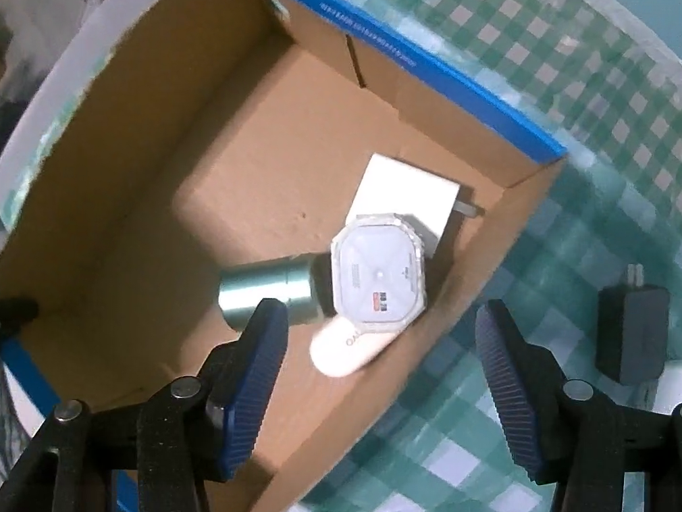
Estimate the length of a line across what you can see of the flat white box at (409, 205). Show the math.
Actual size ≈ 5.6 cm
Edges: (359, 184), (448, 222)
Size in pixels = √((448 - 359)² + (222 - 184)²) = 97 px
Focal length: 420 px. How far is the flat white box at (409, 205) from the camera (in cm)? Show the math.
Depth = focal length × actual size / size in pixels = 420 × 5.6 / 97 = 24.2 cm
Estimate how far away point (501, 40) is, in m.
0.63
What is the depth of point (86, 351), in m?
0.24
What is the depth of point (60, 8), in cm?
109.7
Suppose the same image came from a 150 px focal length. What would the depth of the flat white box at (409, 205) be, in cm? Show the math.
Depth = focal length × actual size / size in pixels = 150 × 5.6 / 97 = 8.7 cm
